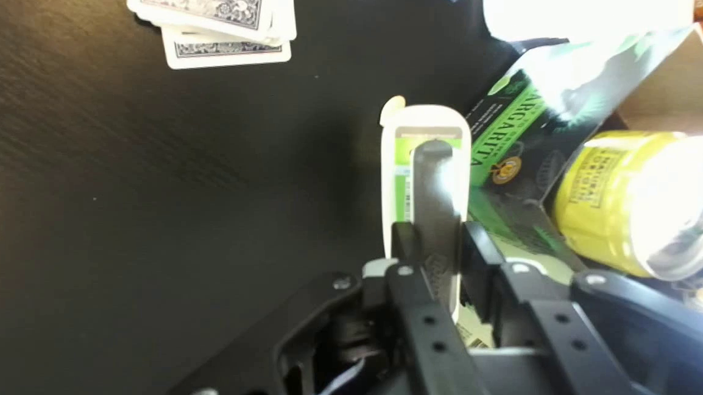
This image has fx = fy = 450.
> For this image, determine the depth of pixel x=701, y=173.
Depth: 0.166 metres.
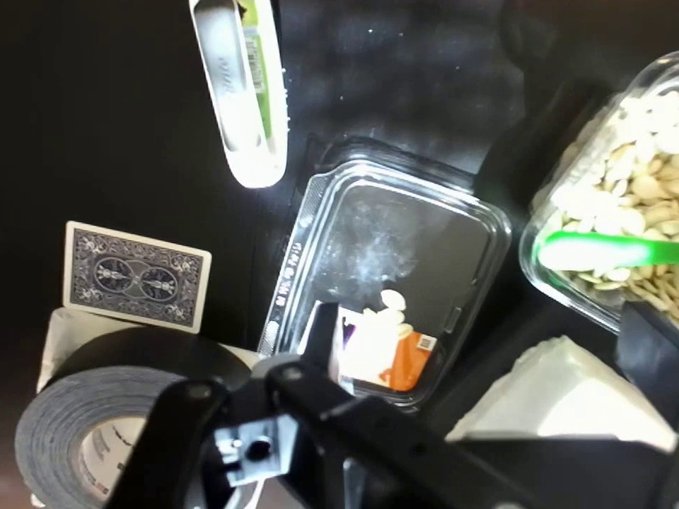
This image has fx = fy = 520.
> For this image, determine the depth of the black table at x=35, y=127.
Depth: 0.319 metres.
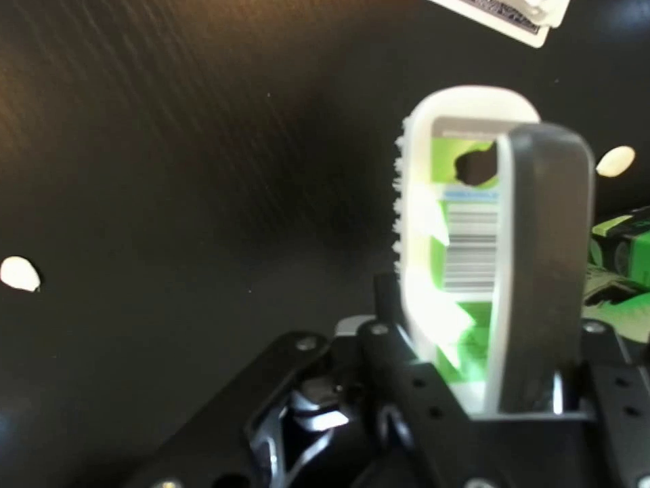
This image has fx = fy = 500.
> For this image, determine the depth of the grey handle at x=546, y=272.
Depth: 0.105 metres.
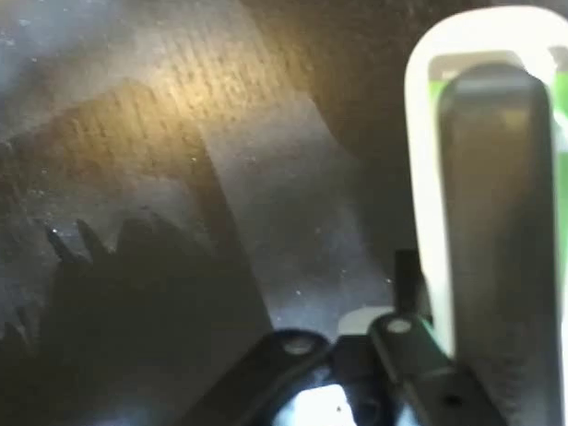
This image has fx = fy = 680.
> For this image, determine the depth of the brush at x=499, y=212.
Depth: 0.136 metres.
